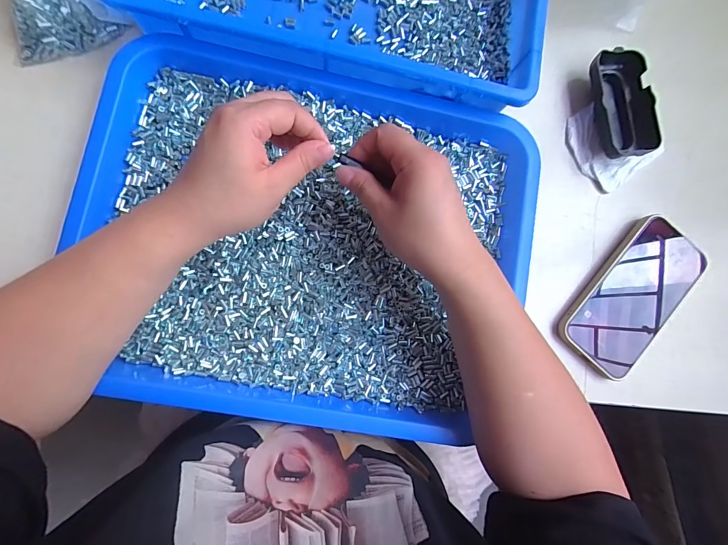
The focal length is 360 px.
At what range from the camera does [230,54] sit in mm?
325

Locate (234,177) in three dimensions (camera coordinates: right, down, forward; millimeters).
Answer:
(-79, -58, 219)

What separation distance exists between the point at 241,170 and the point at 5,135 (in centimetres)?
26.3

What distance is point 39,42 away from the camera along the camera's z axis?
31.1cm

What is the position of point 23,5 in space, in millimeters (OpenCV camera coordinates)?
(-290, -227, 305)

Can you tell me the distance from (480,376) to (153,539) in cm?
21.8

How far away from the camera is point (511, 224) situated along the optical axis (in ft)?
1.10

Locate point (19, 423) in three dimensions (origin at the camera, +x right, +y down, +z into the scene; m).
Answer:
(-0.214, 0.094, 0.223)

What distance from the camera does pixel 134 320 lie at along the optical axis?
257 mm

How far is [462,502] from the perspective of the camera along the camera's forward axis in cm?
44.5

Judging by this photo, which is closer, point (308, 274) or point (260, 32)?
point (308, 274)

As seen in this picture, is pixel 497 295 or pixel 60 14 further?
pixel 60 14

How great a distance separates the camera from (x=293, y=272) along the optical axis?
1.005 feet

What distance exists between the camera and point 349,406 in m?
0.32

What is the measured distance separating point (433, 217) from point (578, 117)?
0.885ft

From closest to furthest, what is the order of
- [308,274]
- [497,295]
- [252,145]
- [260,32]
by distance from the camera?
[252,145] → [497,295] → [308,274] → [260,32]

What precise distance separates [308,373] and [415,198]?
17.6 centimetres

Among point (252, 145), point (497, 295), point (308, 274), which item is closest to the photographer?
point (252, 145)

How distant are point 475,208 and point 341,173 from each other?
0.15m

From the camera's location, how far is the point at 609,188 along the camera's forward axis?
375mm

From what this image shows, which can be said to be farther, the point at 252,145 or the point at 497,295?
the point at 497,295

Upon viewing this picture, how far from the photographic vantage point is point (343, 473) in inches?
10.64

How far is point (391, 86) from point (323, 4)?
0.383 ft
